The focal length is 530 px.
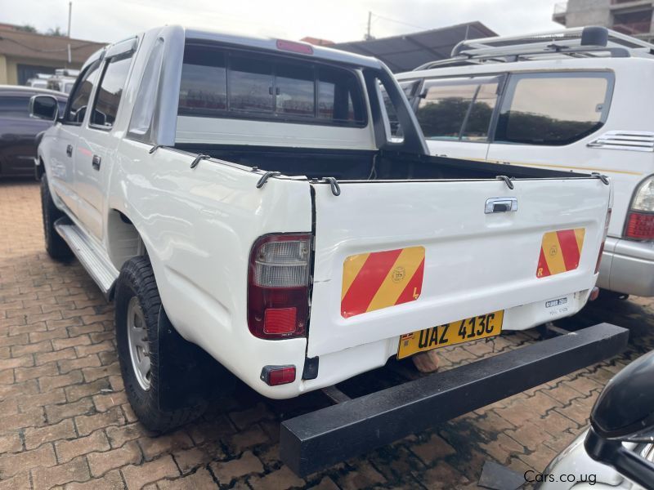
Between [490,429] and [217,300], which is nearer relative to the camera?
[217,300]

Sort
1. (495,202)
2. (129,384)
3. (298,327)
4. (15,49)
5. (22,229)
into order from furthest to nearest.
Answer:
(15,49), (22,229), (129,384), (495,202), (298,327)

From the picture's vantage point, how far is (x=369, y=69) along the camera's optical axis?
3578 millimetres

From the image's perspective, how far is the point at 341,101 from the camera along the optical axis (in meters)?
3.70

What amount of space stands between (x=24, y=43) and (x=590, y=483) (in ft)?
121

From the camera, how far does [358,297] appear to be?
5.95ft

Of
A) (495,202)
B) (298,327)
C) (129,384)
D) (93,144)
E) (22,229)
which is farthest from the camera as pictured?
(22,229)

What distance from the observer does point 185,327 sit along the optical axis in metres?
2.10

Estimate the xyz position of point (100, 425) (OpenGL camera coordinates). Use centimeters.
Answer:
(-114, -91, -266)

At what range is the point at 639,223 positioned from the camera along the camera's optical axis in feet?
11.8

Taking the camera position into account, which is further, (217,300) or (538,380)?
(538,380)

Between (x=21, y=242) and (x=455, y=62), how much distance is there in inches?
207

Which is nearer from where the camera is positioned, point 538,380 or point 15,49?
point 538,380

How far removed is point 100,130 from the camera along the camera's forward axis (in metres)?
3.33

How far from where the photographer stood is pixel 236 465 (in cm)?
244

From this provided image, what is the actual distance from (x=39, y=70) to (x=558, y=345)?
37113mm

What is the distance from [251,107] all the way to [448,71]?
296 centimetres

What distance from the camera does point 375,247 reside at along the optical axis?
1.80 metres

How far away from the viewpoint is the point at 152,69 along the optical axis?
9.05 ft

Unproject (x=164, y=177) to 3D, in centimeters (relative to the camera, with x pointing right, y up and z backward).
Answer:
(-69, 29, -225)

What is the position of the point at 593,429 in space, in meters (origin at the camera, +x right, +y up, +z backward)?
(0.60, -0.42, -1.20)

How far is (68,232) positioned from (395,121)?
9.71 feet

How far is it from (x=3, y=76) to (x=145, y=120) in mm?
34429
